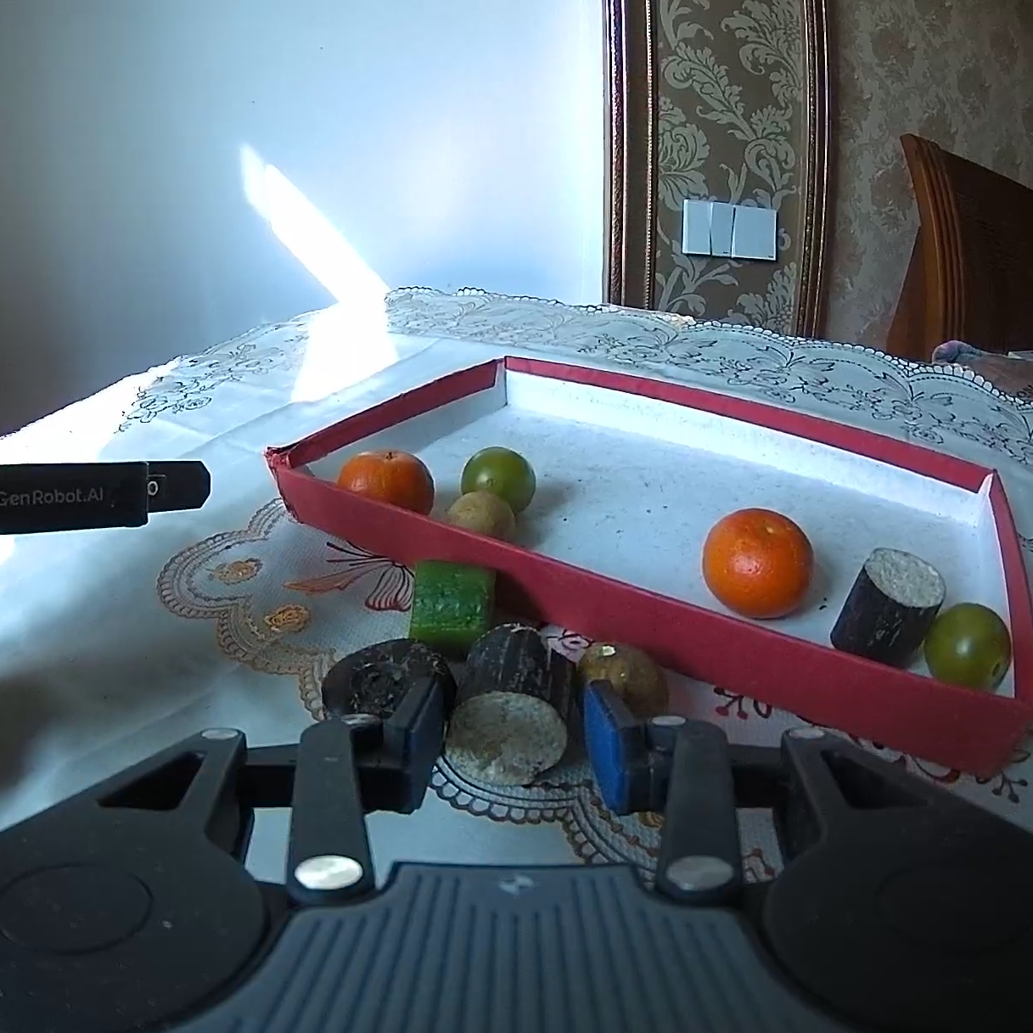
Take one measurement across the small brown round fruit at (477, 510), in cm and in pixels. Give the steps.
Actual span ≈ 2.7 cm
Edge pixels: (453, 504), (515, 521)
Apparent span = √((515 − 453)² + (521 − 504)²) = 64 px
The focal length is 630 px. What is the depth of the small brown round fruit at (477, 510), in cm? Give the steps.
Distance = focal length × actual span ÷ apparent span = 630 × 2.7 ÷ 64 = 26.6 cm
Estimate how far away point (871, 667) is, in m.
0.156
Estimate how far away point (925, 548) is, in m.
0.261
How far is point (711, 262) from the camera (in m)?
0.923
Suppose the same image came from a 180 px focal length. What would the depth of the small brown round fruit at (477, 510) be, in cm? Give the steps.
Distance = focal length × actual span ÷ apparent span = 180 × 2.7 ÷ 64 = 7.6 cm
